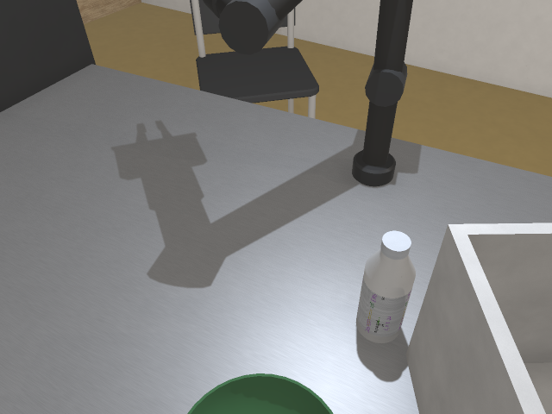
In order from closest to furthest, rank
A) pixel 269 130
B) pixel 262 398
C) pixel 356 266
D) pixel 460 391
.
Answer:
1. pixel 460 391
2. pixel 262 398
3. pixel 356 266
4. pixel 269 130

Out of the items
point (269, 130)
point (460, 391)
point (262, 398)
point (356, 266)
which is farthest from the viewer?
point (269, 130)

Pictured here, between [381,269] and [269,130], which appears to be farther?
[269,130]

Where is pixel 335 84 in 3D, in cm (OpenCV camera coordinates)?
(35.6, -72.9, 265.6)

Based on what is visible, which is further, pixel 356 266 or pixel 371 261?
pixel 356 266

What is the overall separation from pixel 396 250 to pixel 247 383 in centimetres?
20.9

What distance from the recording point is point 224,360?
0.541 m

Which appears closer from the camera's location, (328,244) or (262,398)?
(262,398)

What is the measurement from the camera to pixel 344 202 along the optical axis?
0.752m

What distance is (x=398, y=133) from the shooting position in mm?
2245

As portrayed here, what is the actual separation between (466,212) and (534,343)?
0.269m

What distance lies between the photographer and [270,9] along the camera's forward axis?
0.471 meters

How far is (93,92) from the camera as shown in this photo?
1067 millimetres

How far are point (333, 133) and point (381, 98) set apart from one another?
0.242 meters

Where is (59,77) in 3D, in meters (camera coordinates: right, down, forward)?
(-0.540, -0.323, 1.114)

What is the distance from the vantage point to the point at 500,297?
17.48 inches

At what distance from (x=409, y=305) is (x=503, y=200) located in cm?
28.9

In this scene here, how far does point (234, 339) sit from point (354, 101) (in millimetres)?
2133

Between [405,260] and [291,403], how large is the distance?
0.193 meters

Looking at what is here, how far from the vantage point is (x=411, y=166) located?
823 millimetres

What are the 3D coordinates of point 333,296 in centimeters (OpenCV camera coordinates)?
(7.8, 12.1, 60.9)

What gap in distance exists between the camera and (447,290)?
15.71 inches

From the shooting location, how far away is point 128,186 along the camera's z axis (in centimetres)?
79.7
